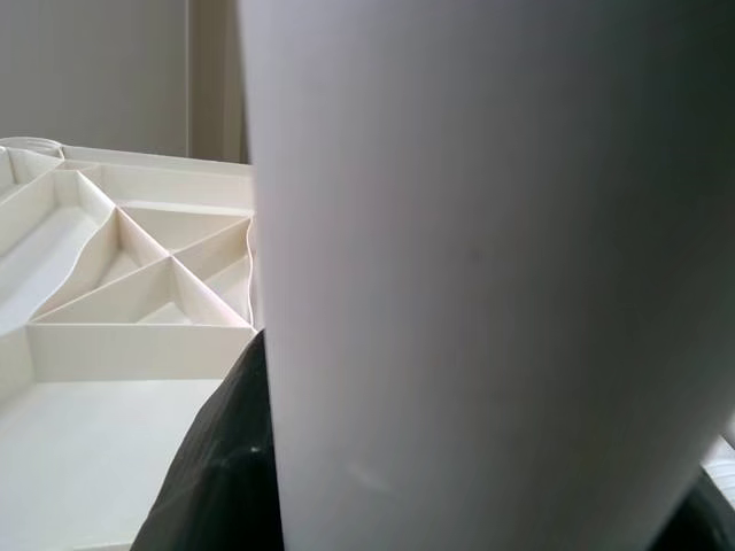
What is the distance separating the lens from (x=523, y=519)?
62 millimetres

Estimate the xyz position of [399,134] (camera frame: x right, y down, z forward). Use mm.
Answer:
(3, -14, 48)

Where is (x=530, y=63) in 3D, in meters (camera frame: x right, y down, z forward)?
(0.015, -0.019, 0.044)

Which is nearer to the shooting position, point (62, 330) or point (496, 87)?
point (496, 87)

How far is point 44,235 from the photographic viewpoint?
32.7cm

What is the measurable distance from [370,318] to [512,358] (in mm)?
17

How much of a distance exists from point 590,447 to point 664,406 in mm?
10

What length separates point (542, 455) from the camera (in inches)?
2.27

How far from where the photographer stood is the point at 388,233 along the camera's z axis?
52 mm

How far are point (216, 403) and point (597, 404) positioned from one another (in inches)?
2.10

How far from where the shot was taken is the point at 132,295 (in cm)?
26.6

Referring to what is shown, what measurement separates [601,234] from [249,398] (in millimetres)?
52

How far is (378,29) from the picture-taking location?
4.6cm

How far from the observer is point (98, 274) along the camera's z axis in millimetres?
291

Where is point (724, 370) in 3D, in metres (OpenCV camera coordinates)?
(0.044, 0.013, 0.058)

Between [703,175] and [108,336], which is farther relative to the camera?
[108,336]

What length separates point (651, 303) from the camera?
0.164ft

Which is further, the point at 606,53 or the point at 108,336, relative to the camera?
the point at 108,336

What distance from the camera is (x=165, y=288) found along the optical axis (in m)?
0.287

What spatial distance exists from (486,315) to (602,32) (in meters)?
0.029
